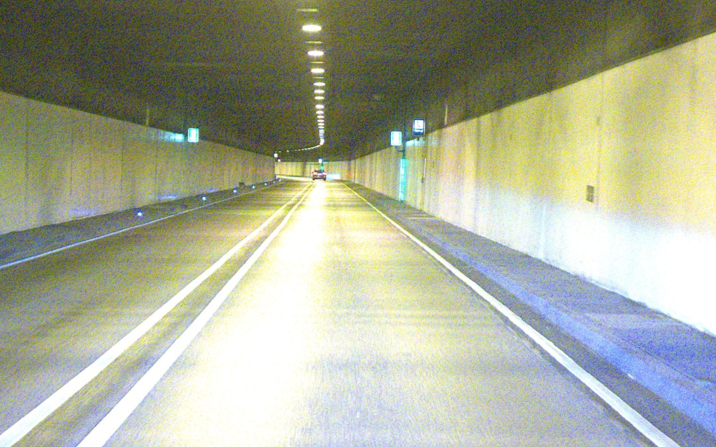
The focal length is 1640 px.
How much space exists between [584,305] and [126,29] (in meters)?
26.3

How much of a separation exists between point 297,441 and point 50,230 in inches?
963

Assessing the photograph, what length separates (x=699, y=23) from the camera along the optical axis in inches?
609

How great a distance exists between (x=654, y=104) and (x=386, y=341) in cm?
480

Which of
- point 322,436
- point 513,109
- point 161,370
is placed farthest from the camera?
point 513,109

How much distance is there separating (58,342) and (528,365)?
423 cm

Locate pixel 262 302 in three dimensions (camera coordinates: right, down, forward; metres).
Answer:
(-1.08, 0.88, 18.58)

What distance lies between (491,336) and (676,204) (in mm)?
2696

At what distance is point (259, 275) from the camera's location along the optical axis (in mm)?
22840

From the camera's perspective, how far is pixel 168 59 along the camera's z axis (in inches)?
2095

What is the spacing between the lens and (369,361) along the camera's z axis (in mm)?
13036

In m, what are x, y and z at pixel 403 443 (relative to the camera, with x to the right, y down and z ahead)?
(0.26, 1.22, 9.13)

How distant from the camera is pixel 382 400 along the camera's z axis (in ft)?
35.7

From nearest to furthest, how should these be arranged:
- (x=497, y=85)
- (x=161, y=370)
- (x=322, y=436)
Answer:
(x=322, y=436) → (x=161, y=370) → (x=497, y=85)

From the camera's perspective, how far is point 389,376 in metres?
12.0

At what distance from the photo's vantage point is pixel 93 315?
1687cm

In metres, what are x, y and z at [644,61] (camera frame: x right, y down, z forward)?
(3.20, -1.80, 18.26)

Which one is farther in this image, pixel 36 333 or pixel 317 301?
pixel 317 301

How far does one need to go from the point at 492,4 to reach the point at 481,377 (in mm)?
22320

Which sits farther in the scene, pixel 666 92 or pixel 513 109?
pixel 513 109

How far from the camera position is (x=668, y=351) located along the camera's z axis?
12.7m

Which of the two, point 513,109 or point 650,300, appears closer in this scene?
point 650,300

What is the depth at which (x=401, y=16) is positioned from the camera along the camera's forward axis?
121 feet
